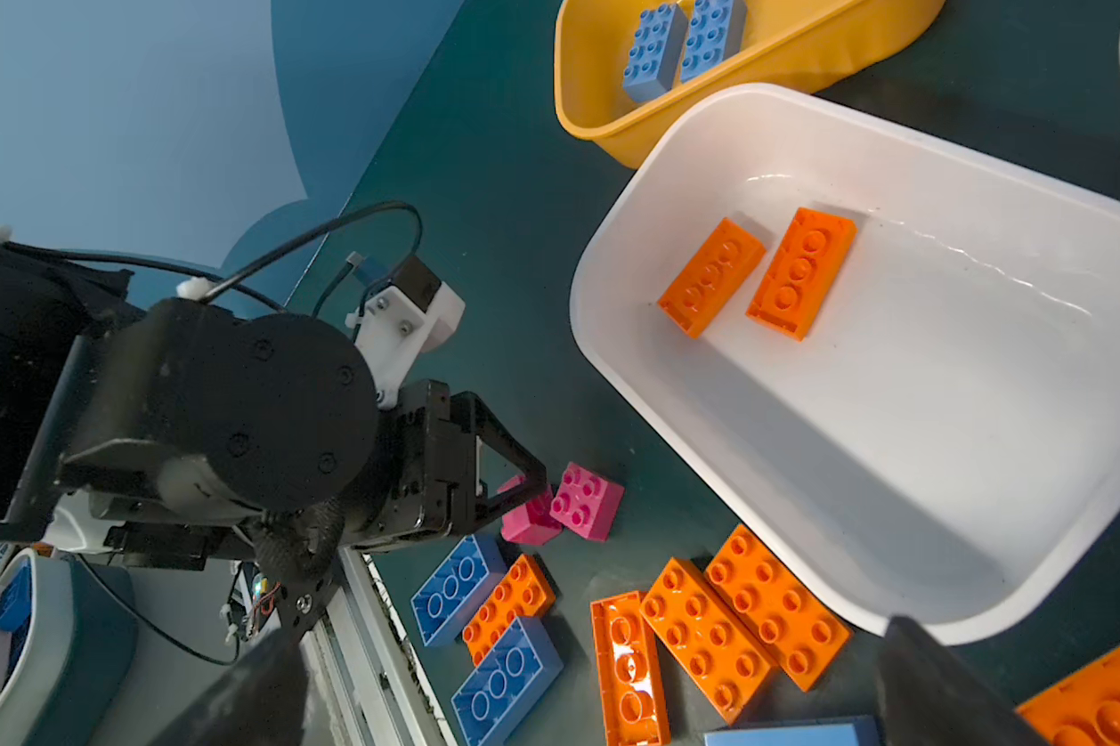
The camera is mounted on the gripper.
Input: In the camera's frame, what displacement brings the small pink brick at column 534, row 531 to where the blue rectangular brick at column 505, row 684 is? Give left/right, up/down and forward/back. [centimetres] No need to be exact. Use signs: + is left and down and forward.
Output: (+1, +7, -3)
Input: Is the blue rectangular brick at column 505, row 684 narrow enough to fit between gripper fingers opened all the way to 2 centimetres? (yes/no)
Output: No
